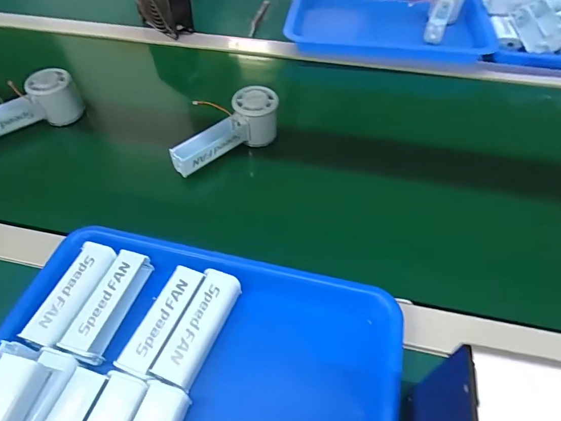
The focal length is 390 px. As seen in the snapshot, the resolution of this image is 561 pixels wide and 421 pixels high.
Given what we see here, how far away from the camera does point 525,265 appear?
50.8cm

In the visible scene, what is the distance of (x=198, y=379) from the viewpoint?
1.060 ft

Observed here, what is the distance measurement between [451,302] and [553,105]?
0.426m

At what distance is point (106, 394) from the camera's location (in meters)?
0.300

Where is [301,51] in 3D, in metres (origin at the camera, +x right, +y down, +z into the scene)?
(0.035, -0.268, 0.664)

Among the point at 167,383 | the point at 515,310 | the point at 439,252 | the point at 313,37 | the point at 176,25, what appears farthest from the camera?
the point at 313,37

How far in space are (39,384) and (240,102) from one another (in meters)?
0.354

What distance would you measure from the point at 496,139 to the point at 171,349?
71.1cm

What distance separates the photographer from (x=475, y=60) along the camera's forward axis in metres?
0.630

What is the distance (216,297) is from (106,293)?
0.099 m

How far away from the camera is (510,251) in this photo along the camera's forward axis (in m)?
0.516

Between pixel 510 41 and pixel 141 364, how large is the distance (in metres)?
0.692

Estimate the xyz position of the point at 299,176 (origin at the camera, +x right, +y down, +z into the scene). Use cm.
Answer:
(2.8, -5.0, 58.6)

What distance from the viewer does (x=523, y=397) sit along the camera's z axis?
20.7 cm

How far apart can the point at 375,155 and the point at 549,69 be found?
0.308 meters

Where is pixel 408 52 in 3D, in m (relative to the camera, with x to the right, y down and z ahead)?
(0.211, -0.261, 0.654)

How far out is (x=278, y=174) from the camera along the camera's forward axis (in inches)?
22.72

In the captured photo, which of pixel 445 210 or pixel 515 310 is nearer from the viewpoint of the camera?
pixel 515 310

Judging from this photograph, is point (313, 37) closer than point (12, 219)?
No

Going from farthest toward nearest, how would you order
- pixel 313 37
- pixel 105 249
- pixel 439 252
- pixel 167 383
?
pixel 313 37, pixel 439 252, pixel 105 249, pixel 167 383

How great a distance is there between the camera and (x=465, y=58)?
63.3 cm

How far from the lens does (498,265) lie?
0.519 m

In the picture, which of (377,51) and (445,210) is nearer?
(445,210)
